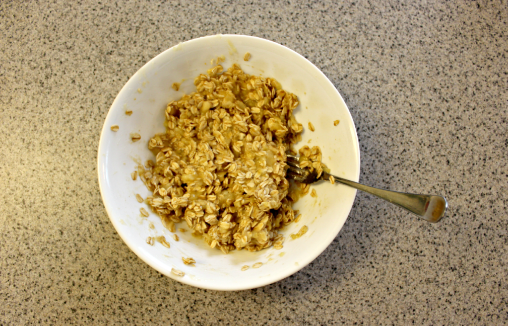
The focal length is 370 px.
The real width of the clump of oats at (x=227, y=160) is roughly 7 in.
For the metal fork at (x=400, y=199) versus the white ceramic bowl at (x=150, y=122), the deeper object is the white ceramic bowl.
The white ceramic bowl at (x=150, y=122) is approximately 9 in in width.
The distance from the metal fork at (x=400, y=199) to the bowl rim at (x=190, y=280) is 8 in.
